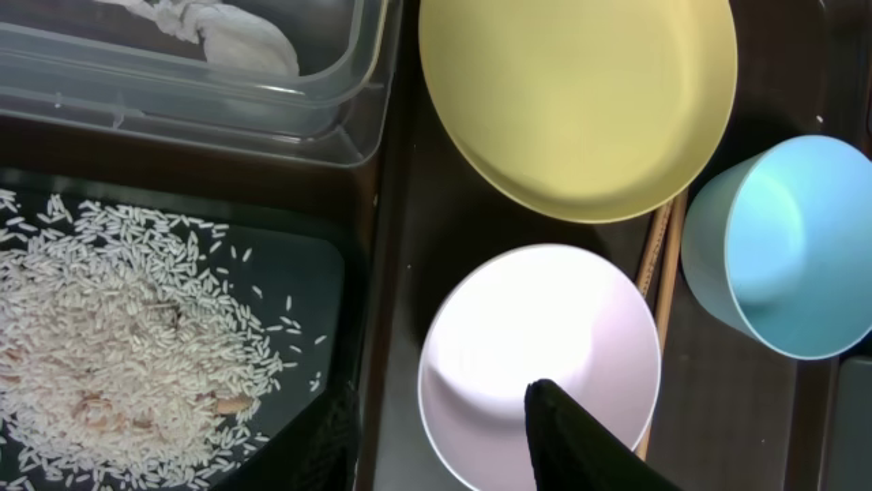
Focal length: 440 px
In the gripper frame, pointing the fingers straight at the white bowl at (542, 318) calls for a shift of 58 mm to the right and 72 mm down.
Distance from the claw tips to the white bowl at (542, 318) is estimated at 161 mm.
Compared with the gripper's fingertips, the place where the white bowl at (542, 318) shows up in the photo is higher.
